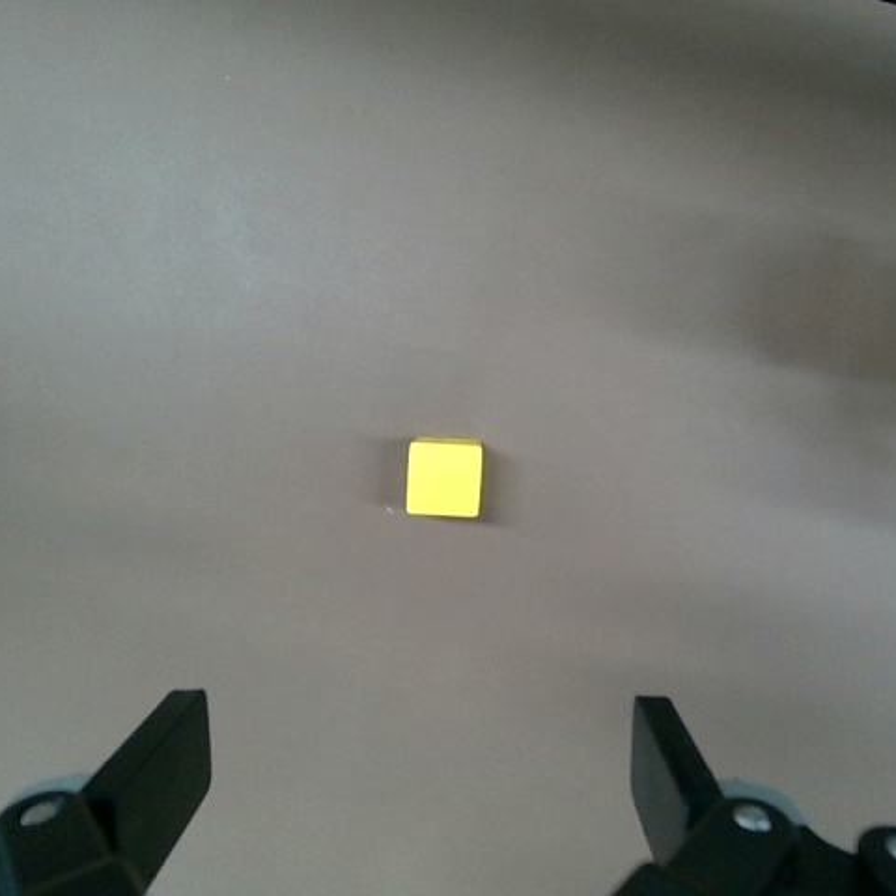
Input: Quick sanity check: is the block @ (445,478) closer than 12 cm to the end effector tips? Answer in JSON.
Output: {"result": false}
